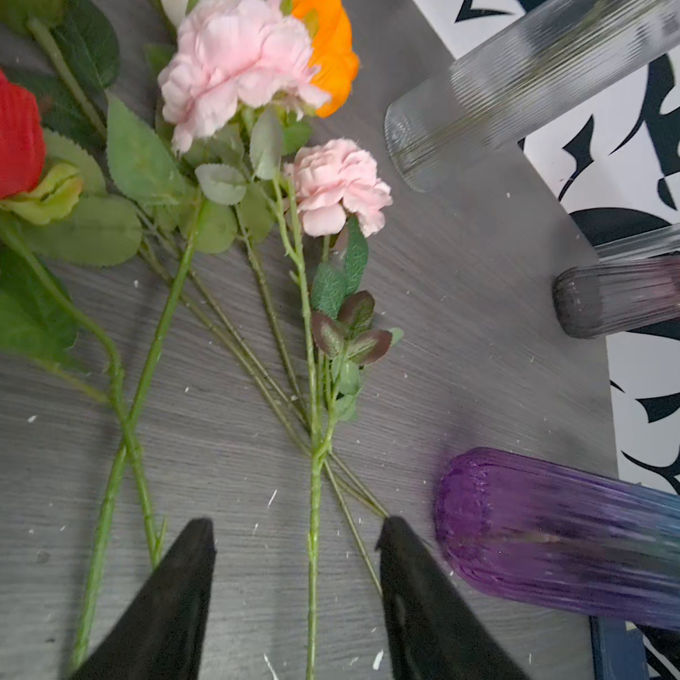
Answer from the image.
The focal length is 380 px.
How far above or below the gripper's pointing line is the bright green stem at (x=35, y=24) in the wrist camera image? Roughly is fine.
up 126 millimetres
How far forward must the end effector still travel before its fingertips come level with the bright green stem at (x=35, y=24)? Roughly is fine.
155 millimetres
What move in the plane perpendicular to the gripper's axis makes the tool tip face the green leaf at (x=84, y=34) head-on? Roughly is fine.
left 102 millimetres; up 125 millimetres
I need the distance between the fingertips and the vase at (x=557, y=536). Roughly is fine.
257 millimetres
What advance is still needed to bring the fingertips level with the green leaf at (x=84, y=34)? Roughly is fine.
170 millimetres
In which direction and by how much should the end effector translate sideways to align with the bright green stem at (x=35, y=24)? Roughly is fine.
left 117 millimetres
